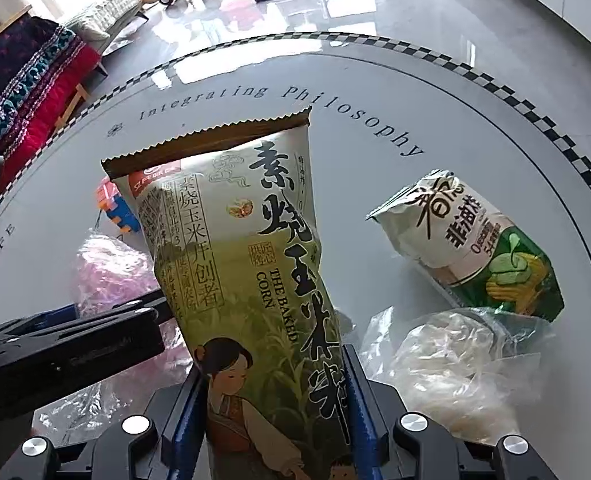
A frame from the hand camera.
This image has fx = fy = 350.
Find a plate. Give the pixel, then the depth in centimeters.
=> This image doesn't seem to have a plate in it.
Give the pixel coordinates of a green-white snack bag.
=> (471, 244)
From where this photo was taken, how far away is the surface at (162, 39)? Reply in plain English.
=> The surface at (162, 39) sits about 174.3 centimetres away.
